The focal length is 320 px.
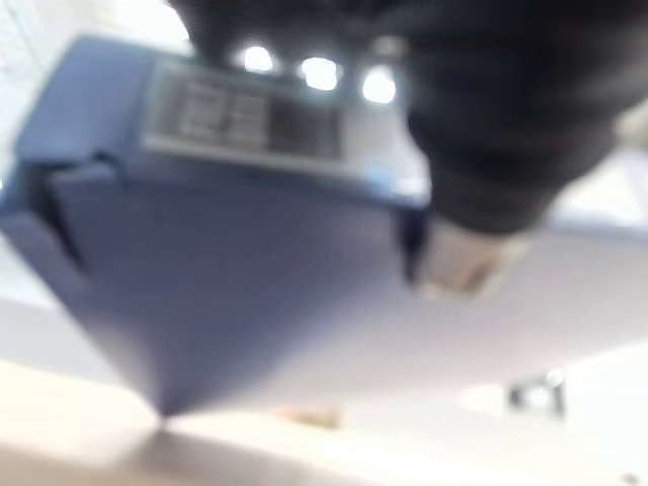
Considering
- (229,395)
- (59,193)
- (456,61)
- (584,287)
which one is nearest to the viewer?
(456,61)

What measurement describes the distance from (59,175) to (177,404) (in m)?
0.188

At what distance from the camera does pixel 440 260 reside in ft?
0.283

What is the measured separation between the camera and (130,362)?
149 mm

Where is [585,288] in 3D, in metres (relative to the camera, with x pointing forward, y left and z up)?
(0.124, -0.099, -0.011)

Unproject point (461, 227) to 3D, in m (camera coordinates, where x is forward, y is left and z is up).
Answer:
(0.075, -0.031, 0.008)

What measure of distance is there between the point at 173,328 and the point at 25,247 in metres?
0.055

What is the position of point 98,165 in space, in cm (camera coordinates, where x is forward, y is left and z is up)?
(6.7, 4.9, 2.0)

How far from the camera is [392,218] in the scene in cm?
8.0

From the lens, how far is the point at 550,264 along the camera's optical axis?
10.9 centimetres

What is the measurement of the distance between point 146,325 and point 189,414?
14.4 centimetres

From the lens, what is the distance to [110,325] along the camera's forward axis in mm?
121

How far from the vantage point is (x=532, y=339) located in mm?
154

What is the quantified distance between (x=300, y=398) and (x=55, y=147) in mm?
179

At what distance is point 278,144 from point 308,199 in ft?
0.049

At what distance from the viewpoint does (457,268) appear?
88 millimetres

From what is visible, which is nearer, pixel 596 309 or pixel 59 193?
pixel 59 193

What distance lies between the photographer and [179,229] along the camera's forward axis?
83 millimetres

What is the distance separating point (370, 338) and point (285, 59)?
11.1cm

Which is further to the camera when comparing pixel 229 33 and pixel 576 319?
pixel 576 319

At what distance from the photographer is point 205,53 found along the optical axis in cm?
8.0

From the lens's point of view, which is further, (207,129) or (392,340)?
(392,340)

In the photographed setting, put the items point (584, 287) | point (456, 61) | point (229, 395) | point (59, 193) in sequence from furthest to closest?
point (229, 395) → point (584, 287) → point (59, 193) → point (456, 61)
